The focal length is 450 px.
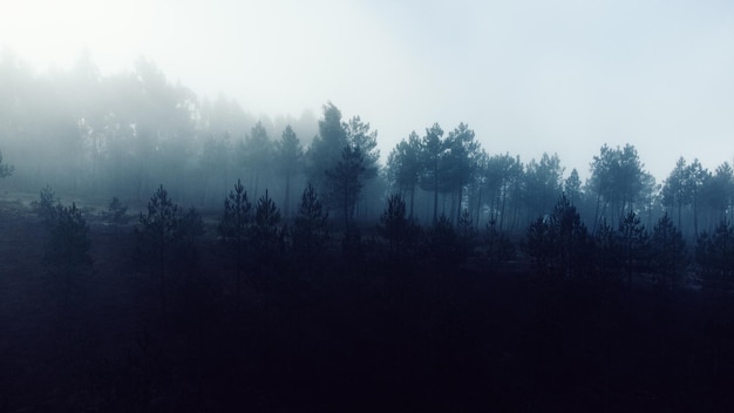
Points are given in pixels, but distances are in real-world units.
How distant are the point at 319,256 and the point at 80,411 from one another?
46.9ft

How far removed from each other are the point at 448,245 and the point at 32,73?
193 feet

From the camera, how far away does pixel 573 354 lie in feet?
87.6

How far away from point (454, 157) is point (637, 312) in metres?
29.8

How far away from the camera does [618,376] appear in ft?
83.5

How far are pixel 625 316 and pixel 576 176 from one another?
4906 centimetres

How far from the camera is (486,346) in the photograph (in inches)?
1031

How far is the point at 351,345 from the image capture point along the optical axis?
2462cm

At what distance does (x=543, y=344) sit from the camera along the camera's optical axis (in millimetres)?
17312

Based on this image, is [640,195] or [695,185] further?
[640,195]

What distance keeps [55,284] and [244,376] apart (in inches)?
557

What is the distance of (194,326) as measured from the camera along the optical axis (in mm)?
22453

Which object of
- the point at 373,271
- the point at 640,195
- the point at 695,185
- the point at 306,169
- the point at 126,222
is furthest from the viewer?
the point at 640,195

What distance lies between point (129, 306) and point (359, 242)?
15.0 meters

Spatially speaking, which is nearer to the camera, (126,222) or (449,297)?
(449,297)

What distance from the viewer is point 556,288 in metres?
23.9

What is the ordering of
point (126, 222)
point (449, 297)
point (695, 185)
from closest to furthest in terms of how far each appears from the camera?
point (449, 297), point (126, 222), point (695, 185)

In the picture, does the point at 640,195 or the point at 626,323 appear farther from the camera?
the point at 640,195

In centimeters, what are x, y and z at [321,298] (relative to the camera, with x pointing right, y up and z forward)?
(-265, -540, 2638)

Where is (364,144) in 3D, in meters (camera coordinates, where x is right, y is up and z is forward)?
(-0.35, 7.38, 53.88)

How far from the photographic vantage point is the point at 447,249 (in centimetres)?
3131

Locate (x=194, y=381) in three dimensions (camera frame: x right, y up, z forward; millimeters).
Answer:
(-8034, -8143, 20875)

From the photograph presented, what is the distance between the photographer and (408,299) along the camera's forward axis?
28.1m
